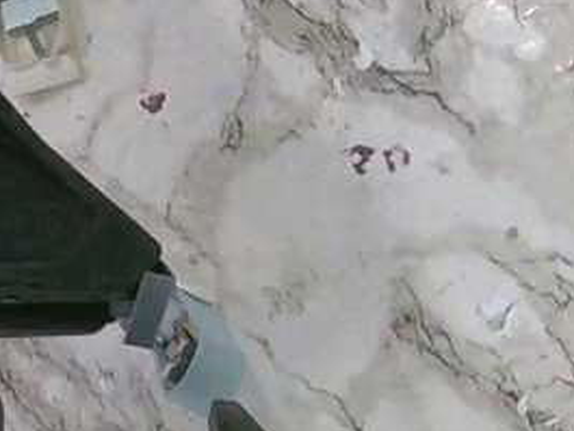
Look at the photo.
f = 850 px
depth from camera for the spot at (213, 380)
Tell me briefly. The spot at (213, 380) sits about 233 millimetres away.
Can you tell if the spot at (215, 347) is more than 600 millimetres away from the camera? nope
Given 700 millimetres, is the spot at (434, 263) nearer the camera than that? yep
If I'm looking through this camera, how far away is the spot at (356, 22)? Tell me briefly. Close to 305 millimetres.
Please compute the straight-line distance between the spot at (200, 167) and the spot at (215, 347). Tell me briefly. Around 93 millimetres, point to point.
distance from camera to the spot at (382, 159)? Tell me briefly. Close to 298 millimetres.
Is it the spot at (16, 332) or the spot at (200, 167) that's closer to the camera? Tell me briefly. The spot at (16, 332), by the look of it.
